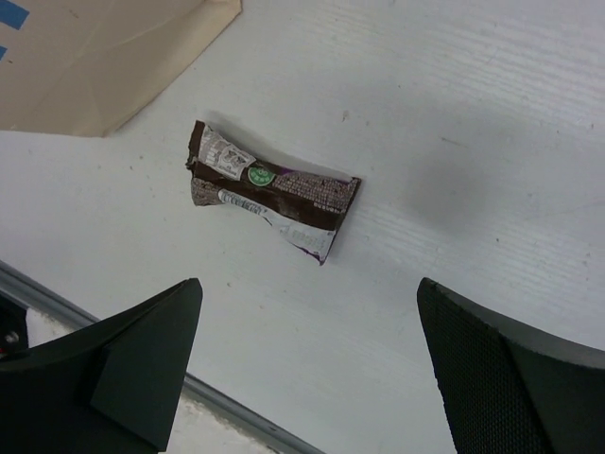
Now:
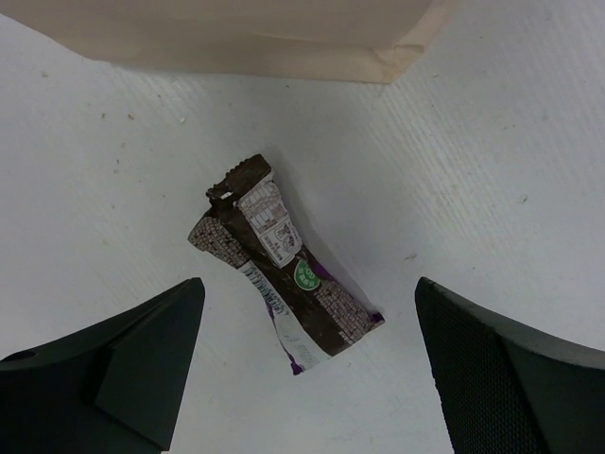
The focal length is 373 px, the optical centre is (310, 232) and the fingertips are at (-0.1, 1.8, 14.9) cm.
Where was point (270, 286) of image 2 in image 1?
[243, 198]
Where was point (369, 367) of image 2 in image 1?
[385, 231]
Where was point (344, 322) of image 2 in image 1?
[312, 194]
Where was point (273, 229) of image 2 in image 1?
[221, 158]
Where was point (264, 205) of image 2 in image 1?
[208, 147]
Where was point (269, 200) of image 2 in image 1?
[210, 141]
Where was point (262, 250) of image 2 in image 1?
[220, 175]
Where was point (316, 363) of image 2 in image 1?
[322, 242]
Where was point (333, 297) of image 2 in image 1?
[291, 180]
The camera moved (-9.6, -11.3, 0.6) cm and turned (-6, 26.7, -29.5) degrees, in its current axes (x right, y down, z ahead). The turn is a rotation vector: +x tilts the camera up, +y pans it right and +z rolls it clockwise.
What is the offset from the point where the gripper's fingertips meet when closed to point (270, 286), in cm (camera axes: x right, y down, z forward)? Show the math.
In image 1: (243, 198)
Lens distortion: small
Corrected for the turn = (243, 198) rotated by (6, -26.7, 29.5) degrees = (82, 61)
Shift in y = 61 - 286 = -225 px
Pixels from centre = 61 - 232 = -171 px
Depth = (focal length · move down - pixels from centre · move ahead) / shift = (373 · (-11.3) - (-171) · 0.6) / (-225) = (-4214.9 - (-102.6)) / (-225) = -4112.3 / (-225) = 18.3 cm
Right of the camera = (x - centre x) · depth / focal length = (270 - 310) · 18.3 / 373 = -2.0 cm
Down from the camera = (y - centre y) · depth / focal length = (286 - 232) · 18.3 / 373 = 2.6 cm
Offset = (right, down, depth) - fingertips = (-2.0, 2.6, 18.3) - (-0.1, 1.8, 14.9) = (-1.9, 0.8, 3.4) cm
Between the fingers? no
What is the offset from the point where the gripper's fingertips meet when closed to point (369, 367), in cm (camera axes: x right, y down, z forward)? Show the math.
In image 1: (385, 231)
Lens distortion: small
Corrected for the turn = (385, 231) rotated by (6, -26.7, 29.5) degrees = (216, 185)
Shift in y = 185 - 367 = -182 px
Pixels from centre = 185 - 232 = -47 px
Depth = (focal length · move down - pixels from centre · move ahead) / shift = (373 · (-11.3) - (-47) · 0.6) / (-182) = (-4214.9 - (-28.2)) / (-182) = -4186.7 / (-182) = 23.0 cm
Right of the camera = (x - centre x) · depth / focal length = (369 - 310) · 23.0 / 373 = 3.6 cm
Down from the camera = (y - centre y) · depth / focal length = (367 - 232) · 23.0 / 373 = 8.3 cm
Offset = (right, down, depth) - fingertips = (3.6, 8.3, 23.0) - (-0.1, 1.8, 14.9) = (3.7, 6.5, 8.1) cm
Between the fingers? no
